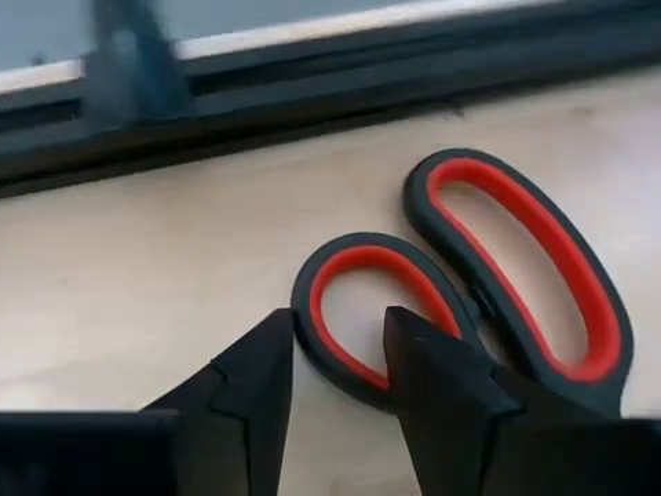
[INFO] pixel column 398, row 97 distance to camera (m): 0.12
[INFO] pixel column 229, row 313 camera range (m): 0.10
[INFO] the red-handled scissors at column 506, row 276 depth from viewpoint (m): 0.11
